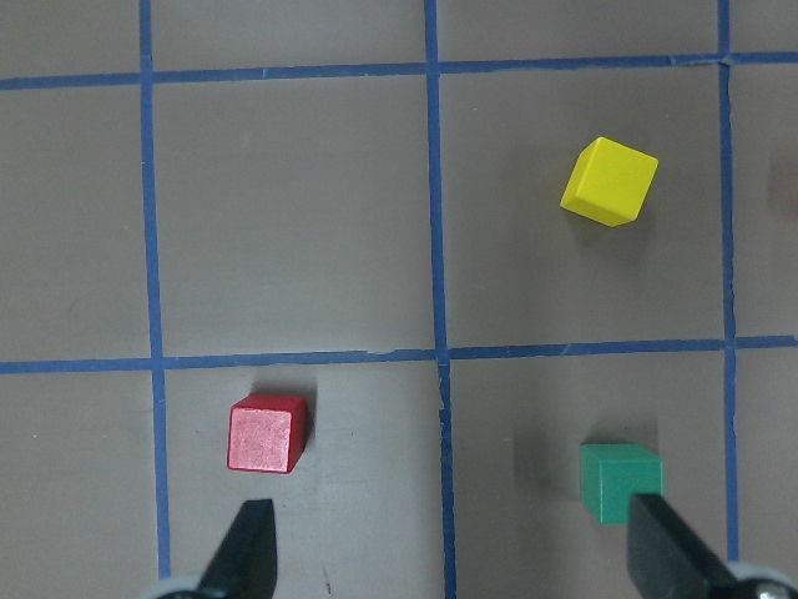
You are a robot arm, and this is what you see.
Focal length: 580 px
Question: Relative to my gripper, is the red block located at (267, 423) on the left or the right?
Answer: left

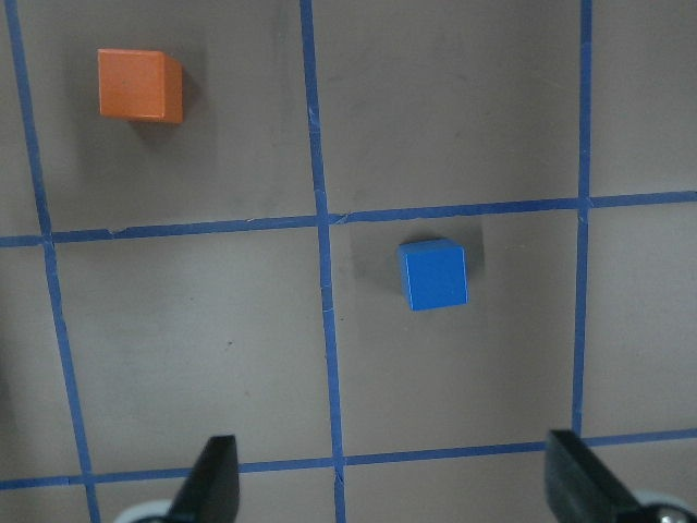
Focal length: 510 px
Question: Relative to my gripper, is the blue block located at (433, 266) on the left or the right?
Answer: right

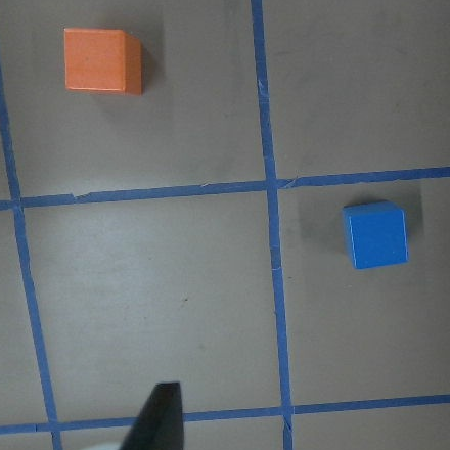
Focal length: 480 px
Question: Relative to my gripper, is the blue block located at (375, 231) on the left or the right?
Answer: right

